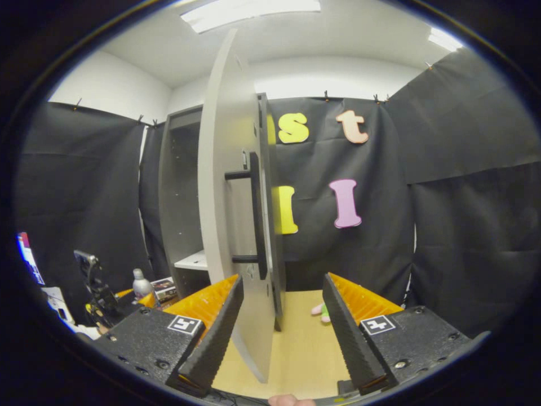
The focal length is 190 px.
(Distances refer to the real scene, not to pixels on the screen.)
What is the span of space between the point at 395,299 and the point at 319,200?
3.086 ft

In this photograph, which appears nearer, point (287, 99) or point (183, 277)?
point (183, 277)

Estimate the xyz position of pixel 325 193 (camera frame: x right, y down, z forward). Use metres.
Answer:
(0.293, -0.057, 0.931)

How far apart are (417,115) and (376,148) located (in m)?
0.37

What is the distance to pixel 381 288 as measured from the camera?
0.84m

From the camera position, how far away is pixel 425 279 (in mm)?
658

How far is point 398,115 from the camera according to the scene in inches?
31.03

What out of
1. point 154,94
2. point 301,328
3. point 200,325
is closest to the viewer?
point 200,325

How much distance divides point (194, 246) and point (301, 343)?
581mm

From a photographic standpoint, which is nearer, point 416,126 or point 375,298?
point 375,298

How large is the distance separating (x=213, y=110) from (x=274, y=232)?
15.65 inches

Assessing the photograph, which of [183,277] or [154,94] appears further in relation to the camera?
[154,94]

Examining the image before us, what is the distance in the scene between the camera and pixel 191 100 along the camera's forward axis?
130.6 cm

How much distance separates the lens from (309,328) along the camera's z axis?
531mm

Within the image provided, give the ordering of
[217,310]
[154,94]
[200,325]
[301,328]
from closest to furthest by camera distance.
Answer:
[200,325] → [217,310] → [301,328] → [154,94]

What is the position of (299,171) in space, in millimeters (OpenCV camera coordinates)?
(160, -197, 976)

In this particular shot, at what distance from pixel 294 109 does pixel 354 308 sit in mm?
1181

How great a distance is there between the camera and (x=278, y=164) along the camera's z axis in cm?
97.2

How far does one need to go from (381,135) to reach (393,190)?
1.319 feet

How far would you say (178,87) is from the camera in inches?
54.01

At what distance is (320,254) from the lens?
91.1 centimetres

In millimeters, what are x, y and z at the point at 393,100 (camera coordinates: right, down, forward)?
(785, -774, 785)

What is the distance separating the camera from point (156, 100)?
4.089 feet
